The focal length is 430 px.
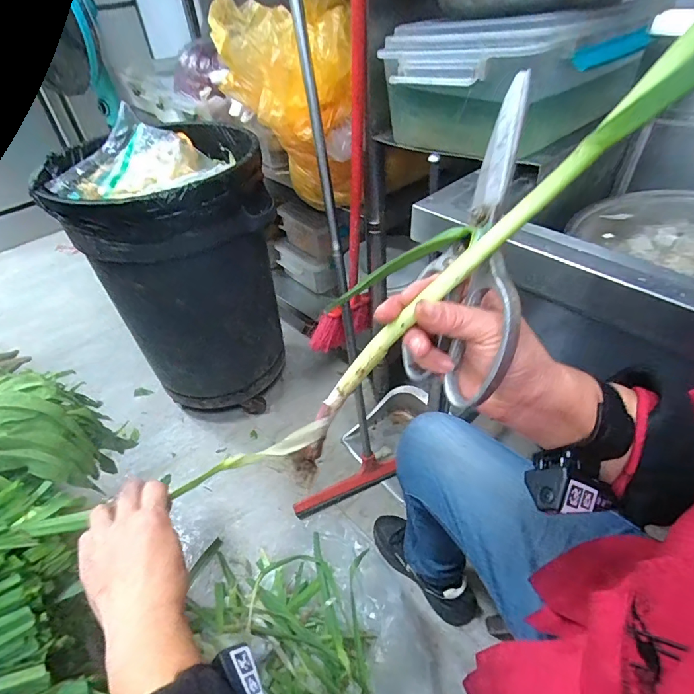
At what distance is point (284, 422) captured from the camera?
1343 mm

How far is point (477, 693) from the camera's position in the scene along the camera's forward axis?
38.0 cm

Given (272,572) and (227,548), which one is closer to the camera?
(272,572)

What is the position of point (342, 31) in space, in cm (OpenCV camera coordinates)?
(-0.8, -52.8, 71.3)

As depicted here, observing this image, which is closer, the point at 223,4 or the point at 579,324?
the point at 579,324

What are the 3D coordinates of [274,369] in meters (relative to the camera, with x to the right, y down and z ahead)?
(-0.230, 0.072, 1.353)

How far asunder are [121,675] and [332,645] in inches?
23.96

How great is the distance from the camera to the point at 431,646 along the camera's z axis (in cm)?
87.1

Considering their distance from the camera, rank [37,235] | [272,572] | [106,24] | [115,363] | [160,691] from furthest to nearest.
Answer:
1. [37,235]
2. [106,24]
3. [115,363]
4. [272,572]
5. [160,691]

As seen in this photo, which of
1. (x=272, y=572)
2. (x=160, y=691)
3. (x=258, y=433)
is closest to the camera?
(x=160, y=691)

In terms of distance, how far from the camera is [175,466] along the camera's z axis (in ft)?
4.055

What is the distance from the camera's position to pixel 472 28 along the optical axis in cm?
57.4

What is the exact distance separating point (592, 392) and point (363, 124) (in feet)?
2.270

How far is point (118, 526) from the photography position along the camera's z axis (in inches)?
14.04

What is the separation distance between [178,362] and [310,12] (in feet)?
2.761

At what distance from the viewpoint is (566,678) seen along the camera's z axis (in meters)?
0.328

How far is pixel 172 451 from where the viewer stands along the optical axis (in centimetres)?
127.2

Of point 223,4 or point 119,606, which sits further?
point 223,4

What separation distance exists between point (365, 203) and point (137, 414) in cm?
100.7

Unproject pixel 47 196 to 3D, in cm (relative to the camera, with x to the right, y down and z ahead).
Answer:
(-58.7, -29.5, 83.7)

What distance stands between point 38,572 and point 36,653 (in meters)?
0.078

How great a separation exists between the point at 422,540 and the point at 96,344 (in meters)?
1.492

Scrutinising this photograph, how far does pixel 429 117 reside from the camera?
674 millimetres
